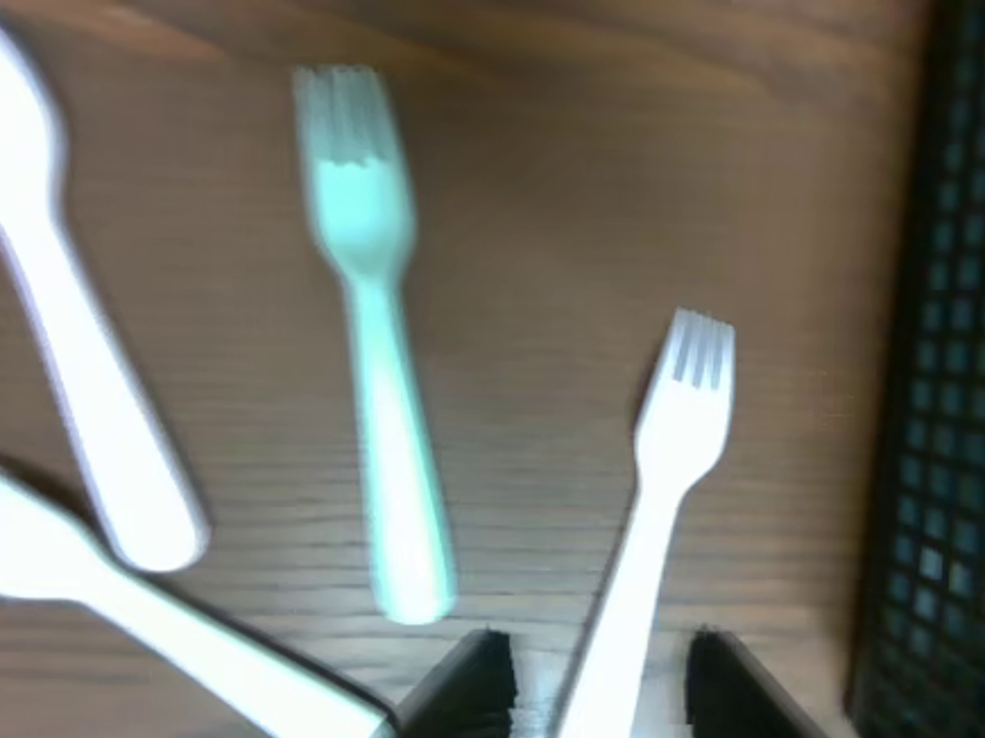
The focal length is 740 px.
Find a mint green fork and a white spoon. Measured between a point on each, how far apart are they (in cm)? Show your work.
Mint green fork: at (381, 408), depth ≈ 21.9 cm
White spoon: at (57, 295), depth ≈ 20.1 cm
Gap across the image ≈ 9.0 cm
Depth gap = 21.9 - 20.1 = 1.8 cm
Total distance = sqrt(gap across the image^2 + depth gap^2) = sqrt(9.0^2 + 1.8^2) = 9.2 cm
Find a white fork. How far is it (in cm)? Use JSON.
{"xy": [641, 521], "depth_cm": 23.8}
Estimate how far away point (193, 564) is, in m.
0.215
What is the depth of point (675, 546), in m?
0.242
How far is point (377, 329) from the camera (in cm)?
21.6
